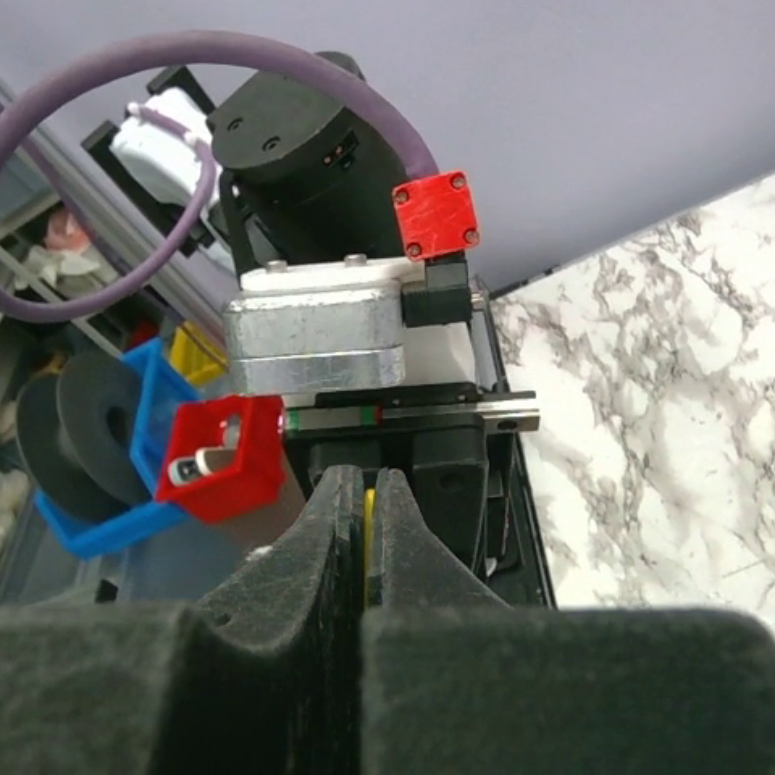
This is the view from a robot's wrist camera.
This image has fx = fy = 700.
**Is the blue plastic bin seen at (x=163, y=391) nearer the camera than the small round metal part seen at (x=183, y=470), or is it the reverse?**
small round metal part

